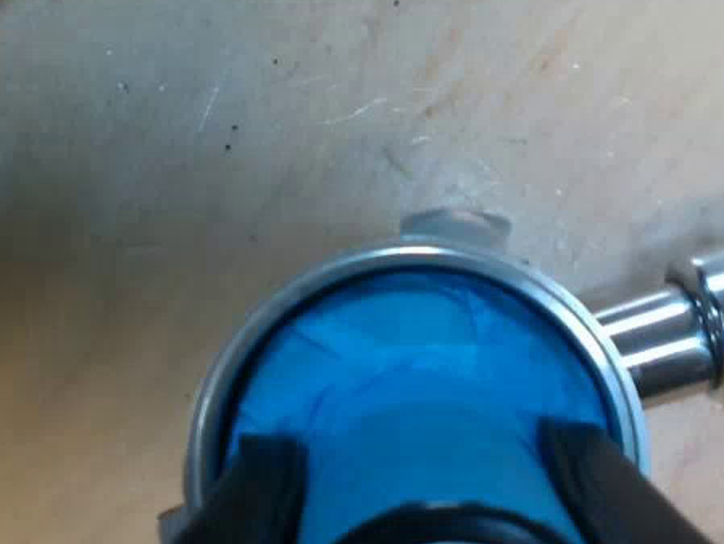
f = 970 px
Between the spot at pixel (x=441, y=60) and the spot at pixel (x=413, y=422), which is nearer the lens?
the spot at pixel (x=413, y=422)
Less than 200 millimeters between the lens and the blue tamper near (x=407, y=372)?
yep
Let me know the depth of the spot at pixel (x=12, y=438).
141 millimeters
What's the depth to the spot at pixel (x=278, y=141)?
142 millimeters
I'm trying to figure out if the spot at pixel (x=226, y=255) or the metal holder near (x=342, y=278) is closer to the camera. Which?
the metal holder near (x=342, y=278)
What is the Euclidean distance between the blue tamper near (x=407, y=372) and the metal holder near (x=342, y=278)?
17 millimeters
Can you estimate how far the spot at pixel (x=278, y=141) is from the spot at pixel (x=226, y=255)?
18 millimeters
